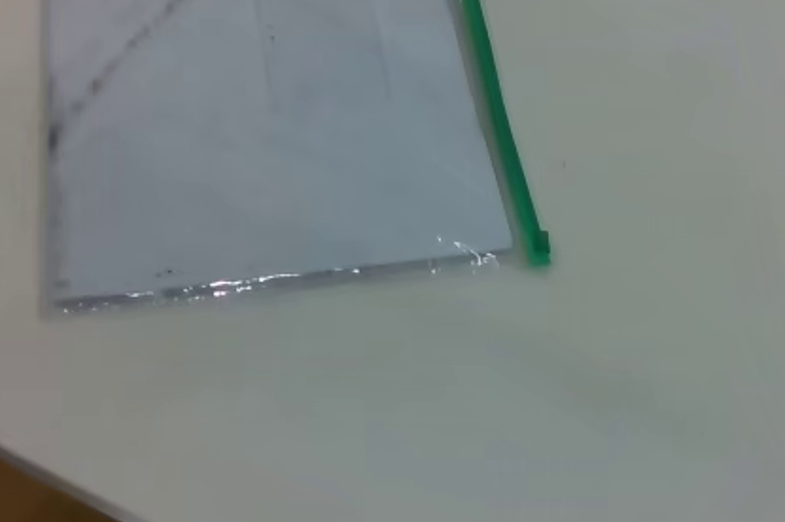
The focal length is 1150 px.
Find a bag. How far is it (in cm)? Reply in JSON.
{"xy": [261, 103], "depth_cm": 60.2}
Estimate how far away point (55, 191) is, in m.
0.56
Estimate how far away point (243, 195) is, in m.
0.57
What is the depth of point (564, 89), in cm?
62.8
